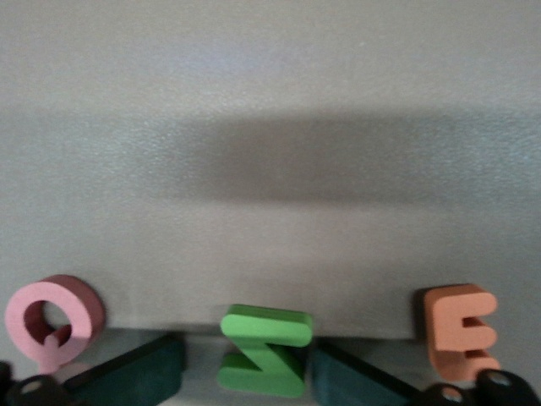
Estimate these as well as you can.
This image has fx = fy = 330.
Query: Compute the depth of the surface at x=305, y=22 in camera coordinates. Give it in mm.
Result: It's 102 mm away.
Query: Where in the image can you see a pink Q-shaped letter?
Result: x=53, y=317
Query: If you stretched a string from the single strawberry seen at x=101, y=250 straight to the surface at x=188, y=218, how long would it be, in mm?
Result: I can't answer that: there isn't a single strawberry in the photo.
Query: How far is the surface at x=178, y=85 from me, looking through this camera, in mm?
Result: I'd estimate 108 mm.
